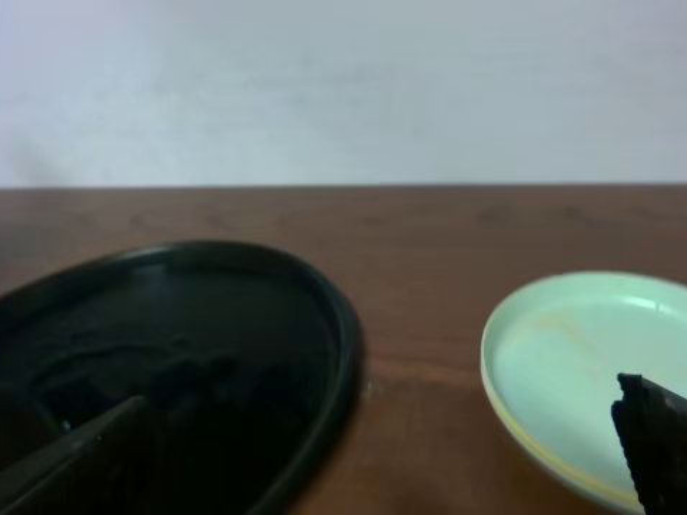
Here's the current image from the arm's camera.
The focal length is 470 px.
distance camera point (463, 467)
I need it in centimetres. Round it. It's 26 centimetres away.
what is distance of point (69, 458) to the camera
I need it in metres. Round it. Its depth is about 0.07 metres.
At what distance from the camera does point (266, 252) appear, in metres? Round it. Depth: 0.46 metres.
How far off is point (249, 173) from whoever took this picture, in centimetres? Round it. It's 66 centimetres away.
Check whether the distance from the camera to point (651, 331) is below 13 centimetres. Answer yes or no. no
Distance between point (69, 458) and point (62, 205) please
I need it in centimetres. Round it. roughly 71 centimetres
